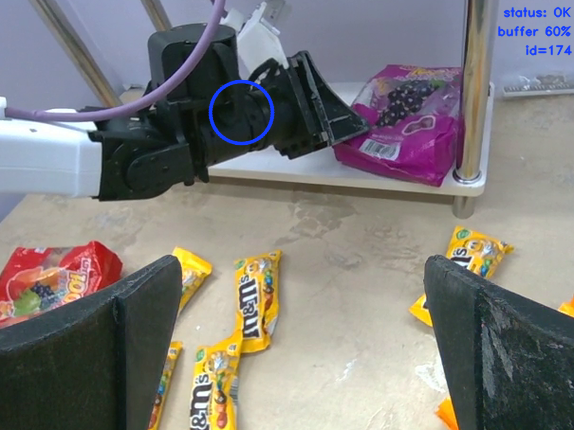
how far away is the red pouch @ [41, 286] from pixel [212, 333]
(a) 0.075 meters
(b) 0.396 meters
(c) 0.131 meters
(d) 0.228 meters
(d) 0.228 meters
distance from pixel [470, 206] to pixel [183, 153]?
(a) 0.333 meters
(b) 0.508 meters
(a) 0.333 meters
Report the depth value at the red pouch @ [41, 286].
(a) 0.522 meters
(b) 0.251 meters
(a) 0.522 meters
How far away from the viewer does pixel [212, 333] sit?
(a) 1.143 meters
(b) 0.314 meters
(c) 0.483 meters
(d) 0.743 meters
(c) 0.483 meters
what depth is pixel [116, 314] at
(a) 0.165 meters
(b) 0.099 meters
(b) 0.099 meters
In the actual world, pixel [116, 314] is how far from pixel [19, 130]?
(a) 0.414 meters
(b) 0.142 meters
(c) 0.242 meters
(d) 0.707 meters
(c) 0.242 meters
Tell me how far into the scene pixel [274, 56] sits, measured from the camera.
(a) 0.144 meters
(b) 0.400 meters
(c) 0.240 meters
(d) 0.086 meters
(b) 0.400 meters
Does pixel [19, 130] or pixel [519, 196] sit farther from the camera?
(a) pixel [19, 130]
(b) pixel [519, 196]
(b) pixel [519, 196]
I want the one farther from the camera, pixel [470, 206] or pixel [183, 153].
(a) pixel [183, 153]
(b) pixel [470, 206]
(b) pixel [470, 206]
